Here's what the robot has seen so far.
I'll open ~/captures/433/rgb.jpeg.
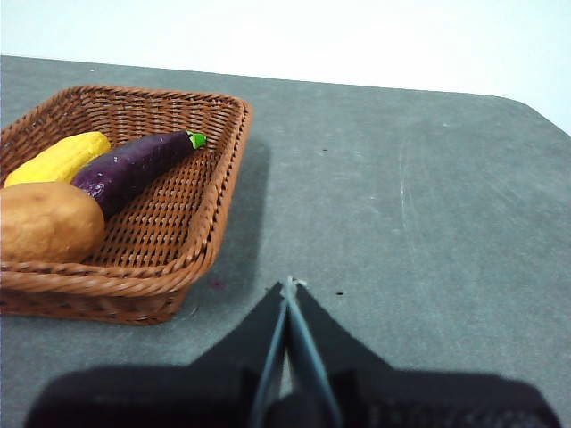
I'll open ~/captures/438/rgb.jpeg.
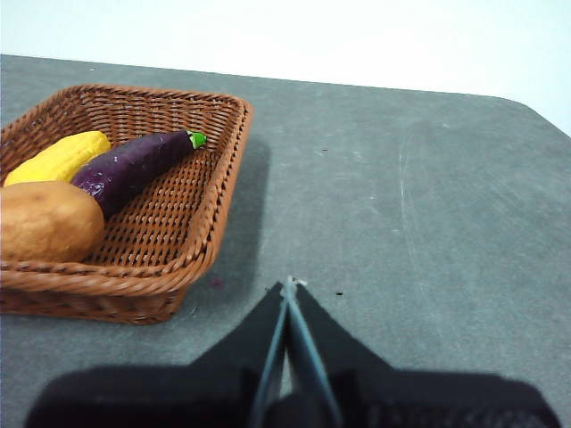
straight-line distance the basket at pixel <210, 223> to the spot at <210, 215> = 9 millimeters
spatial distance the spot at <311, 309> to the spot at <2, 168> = 312 millimeters
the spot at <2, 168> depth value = 310 millimeters
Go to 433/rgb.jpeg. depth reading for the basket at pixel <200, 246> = 228 millimeters
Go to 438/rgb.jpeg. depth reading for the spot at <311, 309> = 106 millimeters
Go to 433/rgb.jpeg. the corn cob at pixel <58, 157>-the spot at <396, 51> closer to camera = the corn cob at pixel <58, 157>
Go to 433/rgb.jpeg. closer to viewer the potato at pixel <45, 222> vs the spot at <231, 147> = the potato at pixel <45, 222>
